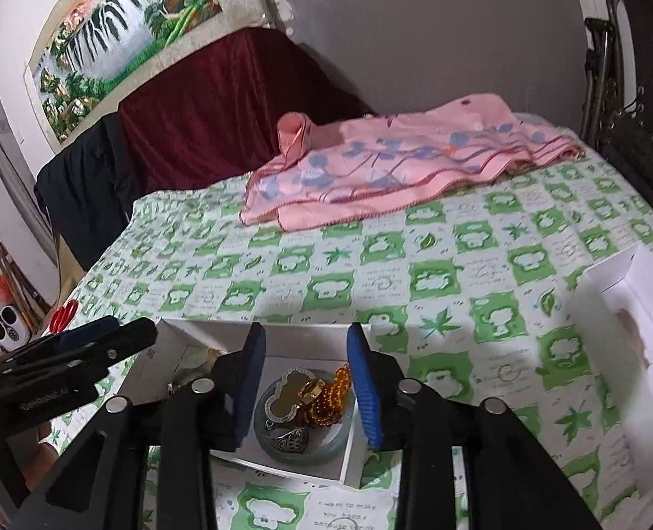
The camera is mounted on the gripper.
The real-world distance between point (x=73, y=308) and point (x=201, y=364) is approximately 37cm.
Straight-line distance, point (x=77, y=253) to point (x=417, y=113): 121cm.
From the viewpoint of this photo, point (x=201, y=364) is 23cm away.
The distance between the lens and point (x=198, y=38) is 50cm.
